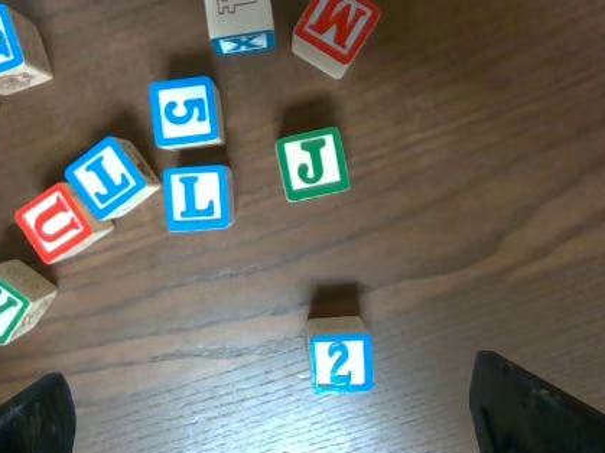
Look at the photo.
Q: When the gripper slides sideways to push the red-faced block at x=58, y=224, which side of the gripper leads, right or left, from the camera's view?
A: Left
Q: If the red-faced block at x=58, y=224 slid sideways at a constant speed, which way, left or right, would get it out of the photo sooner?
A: Left
